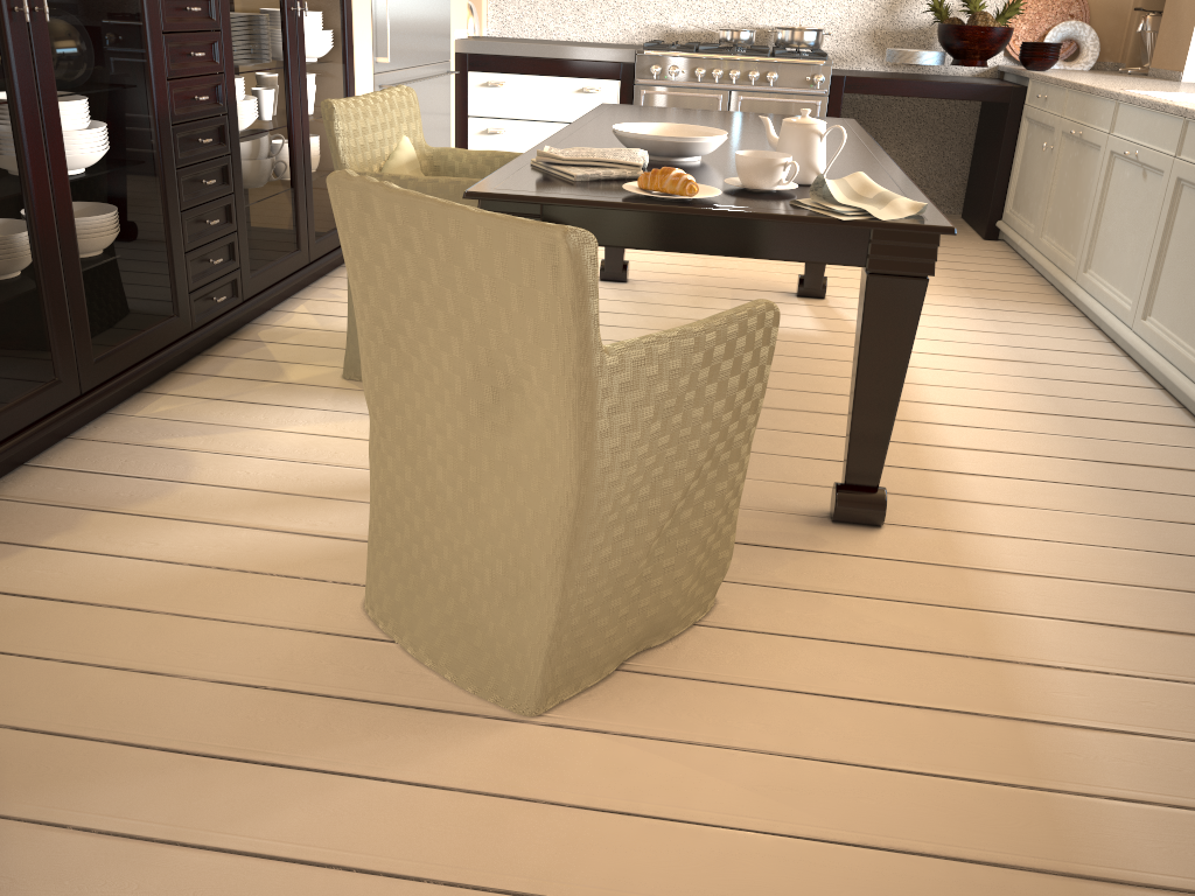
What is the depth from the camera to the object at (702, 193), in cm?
203.0
